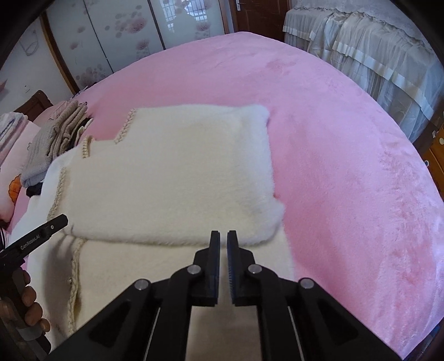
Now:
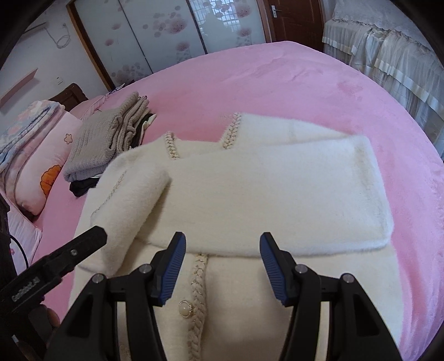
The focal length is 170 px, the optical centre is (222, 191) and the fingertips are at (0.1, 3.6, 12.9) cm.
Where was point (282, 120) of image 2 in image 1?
[173, 107]
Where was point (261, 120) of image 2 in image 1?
[152, 111]
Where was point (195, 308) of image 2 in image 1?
[72, 281]
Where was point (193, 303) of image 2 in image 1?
[71, 277]
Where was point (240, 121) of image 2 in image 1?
[133, 116]
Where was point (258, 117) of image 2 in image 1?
[152, 109]
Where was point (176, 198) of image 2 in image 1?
[77, 192]
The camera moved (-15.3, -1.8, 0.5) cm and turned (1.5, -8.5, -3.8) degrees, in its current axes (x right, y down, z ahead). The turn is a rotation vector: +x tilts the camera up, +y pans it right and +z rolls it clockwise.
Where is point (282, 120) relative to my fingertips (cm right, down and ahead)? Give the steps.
In image 1: (173, 107)
Lens distortion: too large to triangulate
Estimated depth: about 28.8 cm
Right of the camera: about 11.5 cm
Down from the camera: about -13.4 cm
From the fingertips = (right, down, depth) - fingertips = (11.5, -13.4, 28.8) - (0.1, 3.6, 12.9) = (11.4, -17.0, 15.9) cm
If I closed now, would that point be between the fingertips? no
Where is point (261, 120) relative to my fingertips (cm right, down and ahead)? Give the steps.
In image 1: (152, 111)
Lens distortion: too large to triangulate
Estimated depth: about 29.5 cm
Right of the camera: about 7.4 cm
Down from the camera: about -13.5 cm
From the fingertips = (right, down, depth) - fingertips = (7.4, -13.5, 29.5) - (0.1, 3.6, 12.9) = (7.3, -17.1, 16.6) cm
If I closed now, would that point be between the fingertips? no
